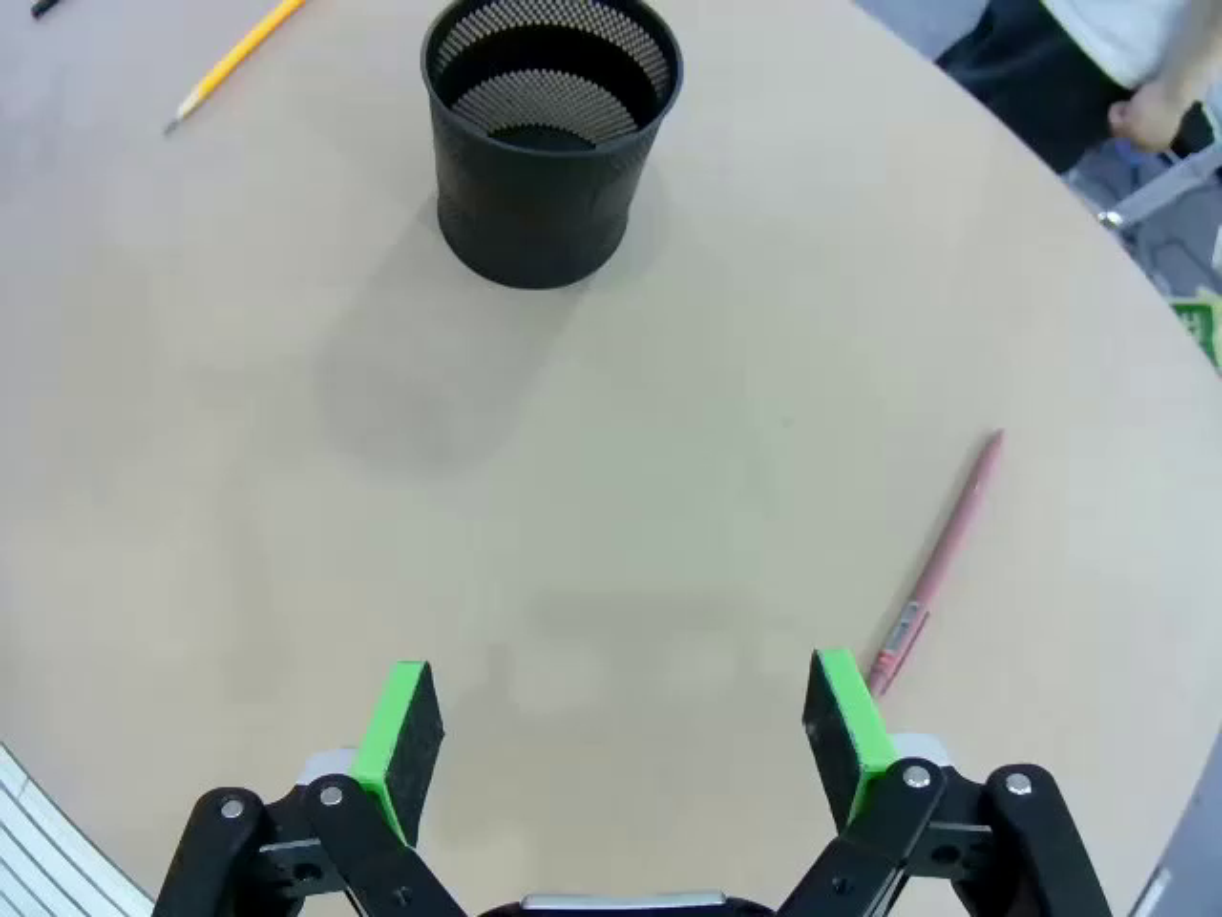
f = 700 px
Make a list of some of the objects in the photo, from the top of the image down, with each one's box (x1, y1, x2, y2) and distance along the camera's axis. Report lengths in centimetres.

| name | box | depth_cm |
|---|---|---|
| black mesh pen holder | [422, 0, 682, 288] | 27.3 |
| yellow pencil | [164, 0, 306, 134] | 26.5 |
| pink pen | [867, 430, 1004, 697] | 27.8 |

